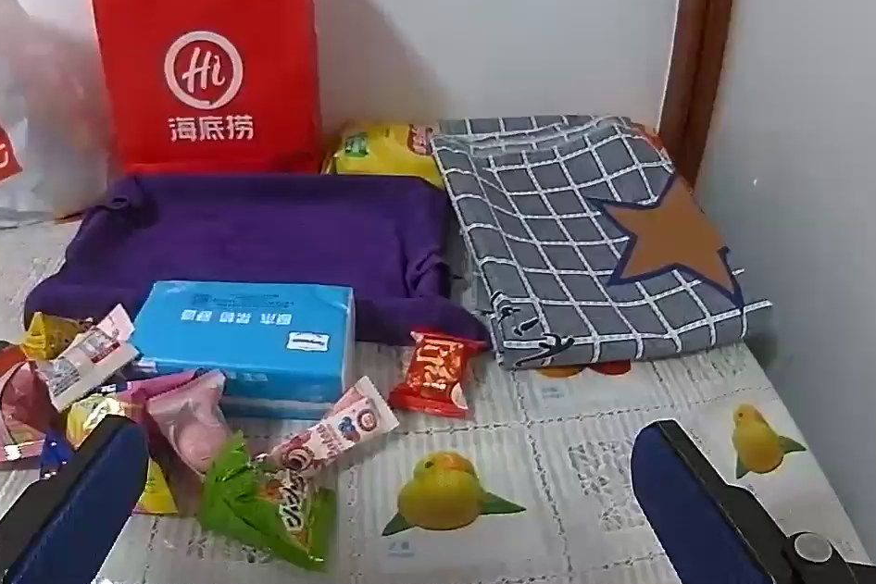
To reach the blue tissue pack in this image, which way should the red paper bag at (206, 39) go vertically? down
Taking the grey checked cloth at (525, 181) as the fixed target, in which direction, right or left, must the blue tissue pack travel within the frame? right
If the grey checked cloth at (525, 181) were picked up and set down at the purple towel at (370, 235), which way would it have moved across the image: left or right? left
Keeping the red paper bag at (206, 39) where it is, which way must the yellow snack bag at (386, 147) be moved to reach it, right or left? left
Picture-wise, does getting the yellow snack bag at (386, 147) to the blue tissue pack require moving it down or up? down
